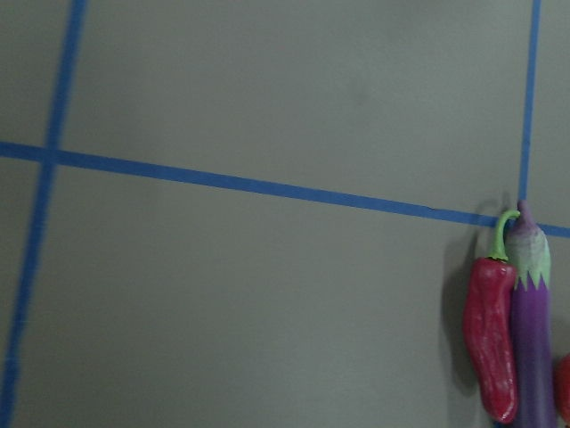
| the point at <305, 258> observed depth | 33.5 cm |
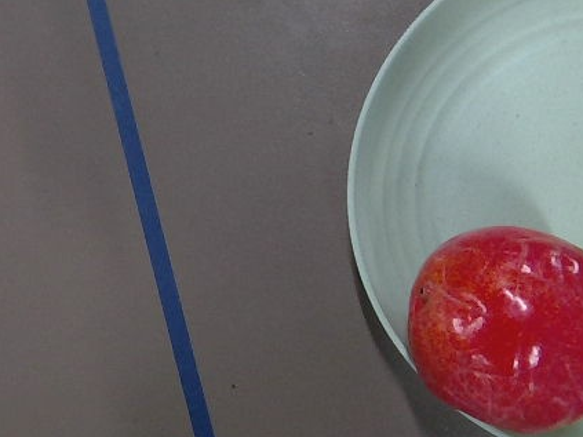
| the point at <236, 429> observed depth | 31.6 cm |
